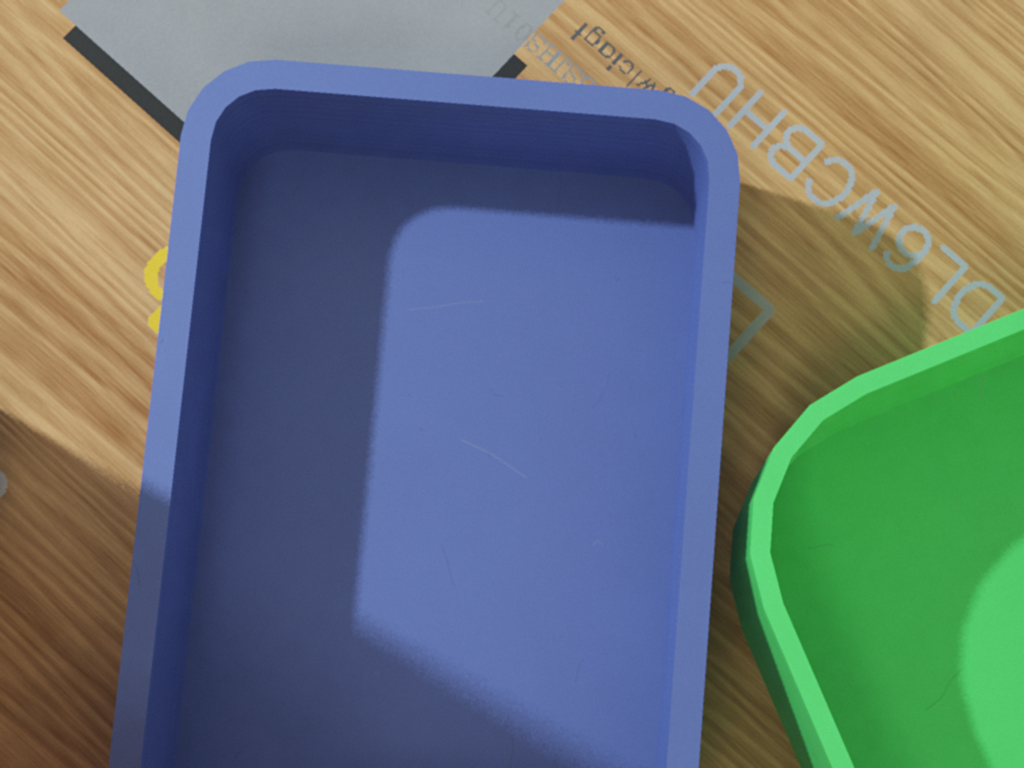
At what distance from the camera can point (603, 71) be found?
52.6cm

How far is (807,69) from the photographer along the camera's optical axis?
0.526m

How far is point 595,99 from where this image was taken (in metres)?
0.477

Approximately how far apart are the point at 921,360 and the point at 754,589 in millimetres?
54

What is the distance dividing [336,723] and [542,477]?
6.7 cm

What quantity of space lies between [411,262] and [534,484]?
54mm

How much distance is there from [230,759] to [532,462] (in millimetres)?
88

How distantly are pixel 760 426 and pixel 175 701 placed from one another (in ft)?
0.442

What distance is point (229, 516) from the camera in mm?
506

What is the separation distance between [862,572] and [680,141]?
0.098 metres

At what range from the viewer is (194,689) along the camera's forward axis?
49.9 centimetres

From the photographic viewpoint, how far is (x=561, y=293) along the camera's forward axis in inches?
20.24

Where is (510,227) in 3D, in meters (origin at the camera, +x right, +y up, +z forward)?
(0.000, 0.033, 0.517)

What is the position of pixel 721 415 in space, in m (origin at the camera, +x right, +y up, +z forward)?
(0.040, -0.006, 0.465)

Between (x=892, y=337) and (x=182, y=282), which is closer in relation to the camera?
(x=182, y=282)

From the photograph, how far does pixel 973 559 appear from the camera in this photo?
503mm

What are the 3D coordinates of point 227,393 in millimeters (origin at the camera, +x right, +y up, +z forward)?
(-60, -2, 511)

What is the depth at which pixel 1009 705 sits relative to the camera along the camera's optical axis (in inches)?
19.59

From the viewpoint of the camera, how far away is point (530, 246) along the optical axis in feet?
1.693

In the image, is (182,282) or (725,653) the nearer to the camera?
(182,282)
